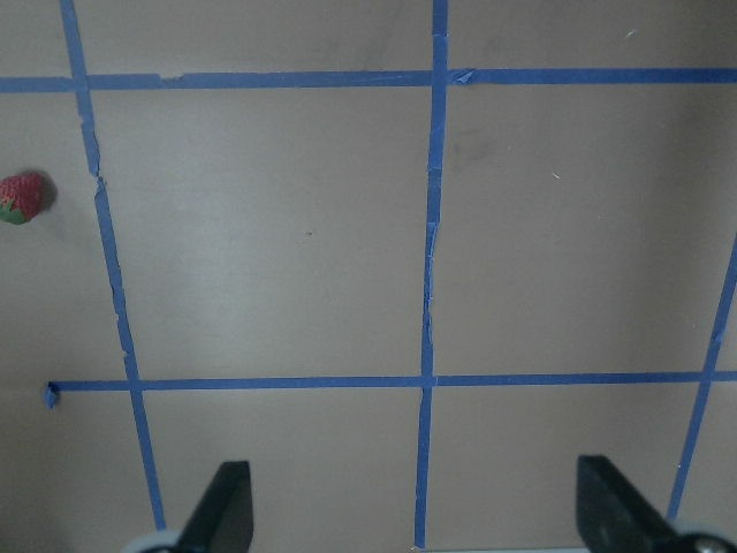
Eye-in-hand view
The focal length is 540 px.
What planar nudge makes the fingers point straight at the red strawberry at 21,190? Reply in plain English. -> Move 0.253 m left and 0.096 m up.
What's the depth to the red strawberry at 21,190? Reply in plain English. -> I'd estimate 0.365 m.
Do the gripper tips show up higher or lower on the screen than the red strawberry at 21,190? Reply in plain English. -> In the image, the gripper tips appear lower than the red strawberry at 21,190.
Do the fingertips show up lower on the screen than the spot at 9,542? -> No.
